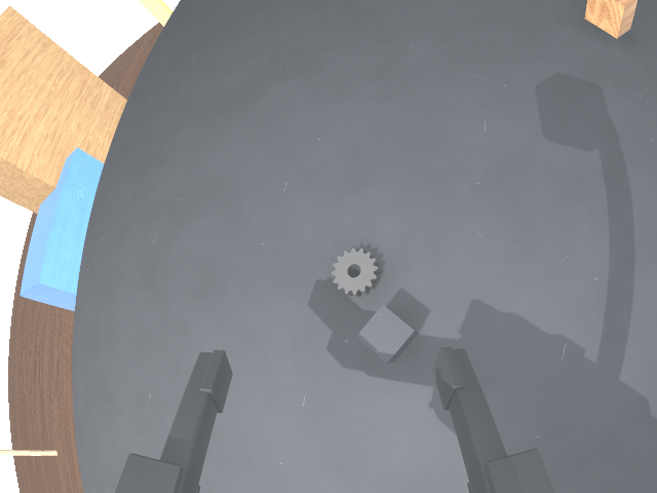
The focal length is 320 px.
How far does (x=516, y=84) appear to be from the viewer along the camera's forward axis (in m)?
0.221

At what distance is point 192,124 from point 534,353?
0.449m

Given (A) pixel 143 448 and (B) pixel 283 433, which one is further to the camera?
(A) pixel 143 448

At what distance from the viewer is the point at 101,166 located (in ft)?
4.540

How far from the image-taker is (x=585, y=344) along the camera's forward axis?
0.483 feet

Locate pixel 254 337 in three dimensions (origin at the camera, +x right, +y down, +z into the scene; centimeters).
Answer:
(-5.9, 7.2, 24.0)

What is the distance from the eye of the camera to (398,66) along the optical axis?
0.277m

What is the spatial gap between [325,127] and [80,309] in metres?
0.432

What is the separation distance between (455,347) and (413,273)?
0.189 feet

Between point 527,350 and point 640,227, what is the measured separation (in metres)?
0.129

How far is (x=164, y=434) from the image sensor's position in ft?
0.793

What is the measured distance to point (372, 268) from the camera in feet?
0.690

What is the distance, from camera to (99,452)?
27.0 centimetres

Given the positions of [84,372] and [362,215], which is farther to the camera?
[84,372]

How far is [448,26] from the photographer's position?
27.3 cm

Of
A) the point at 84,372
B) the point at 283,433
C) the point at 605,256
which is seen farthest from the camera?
the point at 84,372

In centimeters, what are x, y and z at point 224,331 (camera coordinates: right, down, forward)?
(-8.9, 7.2, 25.2)
